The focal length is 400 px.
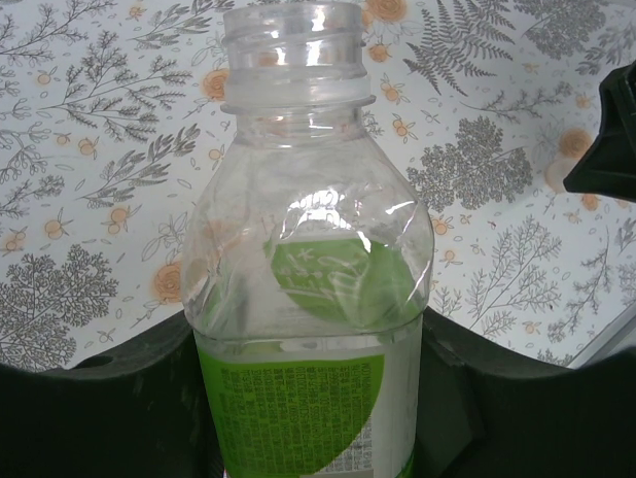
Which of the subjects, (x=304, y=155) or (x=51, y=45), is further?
(x=51, y=45)

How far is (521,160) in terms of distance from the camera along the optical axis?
39.0 centimetres

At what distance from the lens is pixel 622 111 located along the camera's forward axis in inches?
10.51

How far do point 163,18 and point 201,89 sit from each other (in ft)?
0.247

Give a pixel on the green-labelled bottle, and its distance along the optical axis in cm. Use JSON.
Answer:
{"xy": [310, 245], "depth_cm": 7.9}

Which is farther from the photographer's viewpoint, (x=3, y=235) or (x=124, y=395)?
(x=3, y=235)

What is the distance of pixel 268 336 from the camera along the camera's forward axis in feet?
0.256

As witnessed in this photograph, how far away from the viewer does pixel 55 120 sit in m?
0.315

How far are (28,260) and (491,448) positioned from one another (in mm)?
335

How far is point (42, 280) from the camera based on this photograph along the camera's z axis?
0.292 meters

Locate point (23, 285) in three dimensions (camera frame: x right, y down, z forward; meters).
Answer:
(-0.216, 0.034, 0.289)

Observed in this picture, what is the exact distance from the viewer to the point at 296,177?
8.1 cm

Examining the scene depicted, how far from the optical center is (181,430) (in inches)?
3.25

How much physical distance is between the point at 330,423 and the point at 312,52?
0.074 metres

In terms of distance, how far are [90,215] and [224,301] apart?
0.277 m

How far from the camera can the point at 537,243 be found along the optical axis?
376 millimetres

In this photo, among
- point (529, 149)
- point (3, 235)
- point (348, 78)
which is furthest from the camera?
point (529, 149)

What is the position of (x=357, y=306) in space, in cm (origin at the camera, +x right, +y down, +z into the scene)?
(0.8, 1.3, 7.8)
